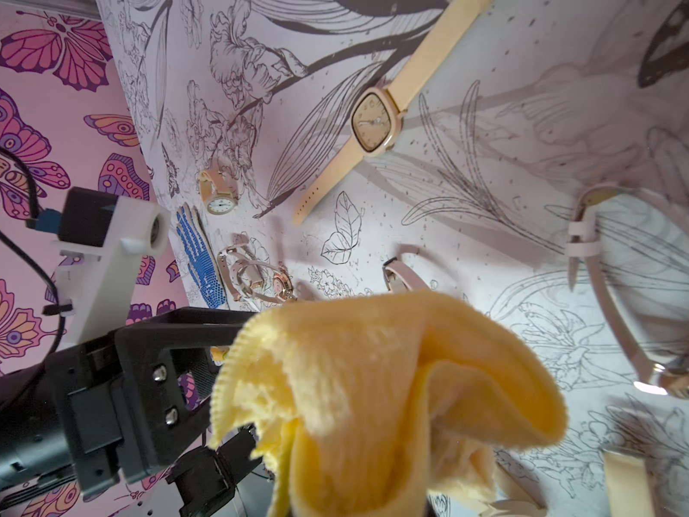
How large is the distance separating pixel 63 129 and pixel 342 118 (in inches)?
26.11

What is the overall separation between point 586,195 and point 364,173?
129mm

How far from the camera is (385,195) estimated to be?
19.5 cm

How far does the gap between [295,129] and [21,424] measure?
230 millimetres

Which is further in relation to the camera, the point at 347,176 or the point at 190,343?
the point at 347,176

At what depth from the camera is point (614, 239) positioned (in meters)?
0.116

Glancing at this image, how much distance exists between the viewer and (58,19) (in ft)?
1.833

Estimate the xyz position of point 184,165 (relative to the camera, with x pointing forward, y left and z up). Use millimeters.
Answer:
(447, 239, 131)

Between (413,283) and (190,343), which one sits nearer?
(190,343)

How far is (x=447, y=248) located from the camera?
0.173 metres

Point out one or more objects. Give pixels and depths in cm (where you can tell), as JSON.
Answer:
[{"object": "yellow cloth", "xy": [378, 380]}, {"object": "square dial", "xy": [374, 123], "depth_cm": 17.8}, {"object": "blue dotted glove", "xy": [202, 259], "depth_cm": 49.6}, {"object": "pale strap", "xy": [613, 317], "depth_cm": 11.8}]

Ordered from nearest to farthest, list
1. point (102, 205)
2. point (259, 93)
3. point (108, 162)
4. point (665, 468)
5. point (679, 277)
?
point (679, 277), point (665, 468), point (102, 205), point (259, 93), point (108, 162)

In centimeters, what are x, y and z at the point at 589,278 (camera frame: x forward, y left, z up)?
(12.1, -10.7, -0.8)

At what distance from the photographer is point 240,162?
0.324m

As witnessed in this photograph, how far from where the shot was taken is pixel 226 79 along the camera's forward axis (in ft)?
0.973

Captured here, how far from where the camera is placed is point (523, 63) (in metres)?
0.121

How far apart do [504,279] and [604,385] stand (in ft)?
0.207

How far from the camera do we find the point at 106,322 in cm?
18.0
